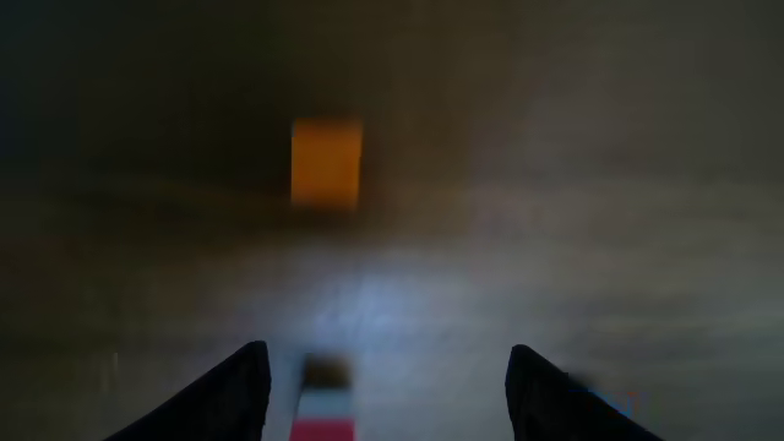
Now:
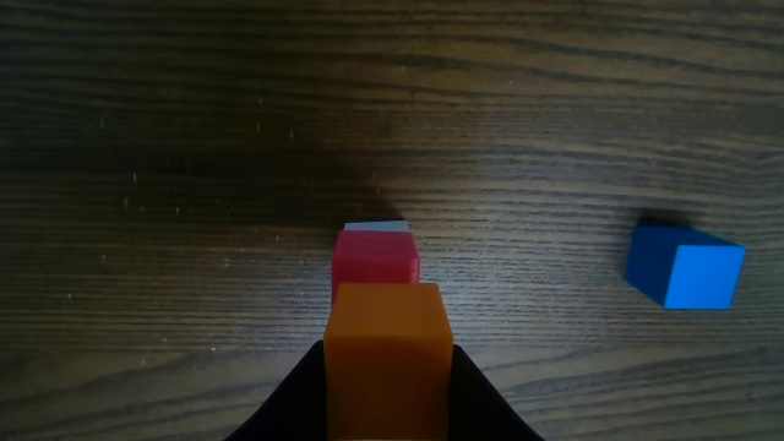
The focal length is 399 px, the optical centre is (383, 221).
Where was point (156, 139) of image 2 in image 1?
[139, 326]
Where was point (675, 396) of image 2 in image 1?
out of view
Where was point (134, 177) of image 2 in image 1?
[116, 357]
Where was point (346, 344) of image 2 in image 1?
moved
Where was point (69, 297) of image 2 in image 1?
out of view
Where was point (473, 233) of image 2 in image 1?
[413, 399]
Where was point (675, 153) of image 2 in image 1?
[576, 332]
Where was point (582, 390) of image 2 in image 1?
out of view
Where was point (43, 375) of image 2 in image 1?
out of view
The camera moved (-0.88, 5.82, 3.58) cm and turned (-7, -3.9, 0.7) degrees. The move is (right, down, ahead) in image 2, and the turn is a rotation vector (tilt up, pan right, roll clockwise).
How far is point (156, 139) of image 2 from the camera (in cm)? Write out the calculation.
Match in image 1: (139, 326)
Lens distortion: small
Corrected for the turn = (139, 326) rotated by (7, 3.9, -0.7) degrees = (181, 275)
Disparity in y = 275 - 139 = 136 px
Pixels from centre = 275 - 221 = 54 px
Depth = (focal length * move down - pixels from centre * move ahead) / disparity = (399 * 5.82 - 54 * 3.58) / 136 = (2322.18 - 193.32) / 136 = 2128.86 / 136 = 15.7 cm
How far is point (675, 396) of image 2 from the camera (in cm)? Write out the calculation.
Match in image 1: out of view, so can't triangulate
Depth by eye ≈ 19.2 cm
